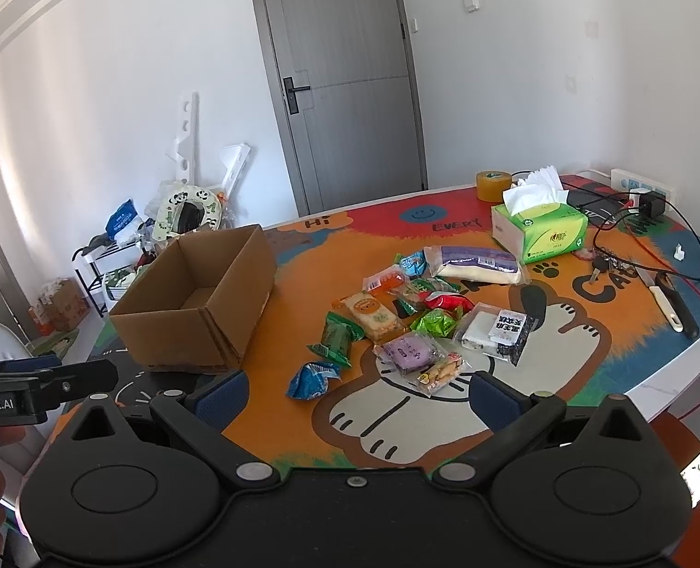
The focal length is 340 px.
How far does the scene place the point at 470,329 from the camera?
35.2 cm

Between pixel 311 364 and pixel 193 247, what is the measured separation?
31.4 centimetres

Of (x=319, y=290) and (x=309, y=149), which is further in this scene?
(x=309, y=149)

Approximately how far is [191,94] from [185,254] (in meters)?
1.705

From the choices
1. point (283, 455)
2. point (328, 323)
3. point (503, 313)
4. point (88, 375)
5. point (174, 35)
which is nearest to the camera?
point (88, 375)

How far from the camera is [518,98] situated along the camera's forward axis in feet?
3.290

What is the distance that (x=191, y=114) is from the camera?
1715 millimetres

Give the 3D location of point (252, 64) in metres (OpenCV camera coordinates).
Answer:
(-0.574, -1.286, 1.670)

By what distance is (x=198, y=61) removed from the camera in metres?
1.582

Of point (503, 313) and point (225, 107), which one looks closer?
point (503, 313)

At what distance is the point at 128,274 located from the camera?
5.750 ft

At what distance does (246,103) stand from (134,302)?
179.0cm

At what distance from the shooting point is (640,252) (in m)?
0.436

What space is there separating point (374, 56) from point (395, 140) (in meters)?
0.568

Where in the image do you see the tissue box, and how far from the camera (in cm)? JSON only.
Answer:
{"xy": [538, 232], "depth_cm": 43.7}

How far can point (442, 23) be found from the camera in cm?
128.5

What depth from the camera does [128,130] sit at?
1674mm

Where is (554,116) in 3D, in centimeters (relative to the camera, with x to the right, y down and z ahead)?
(64.0, -53.2, 86.0)
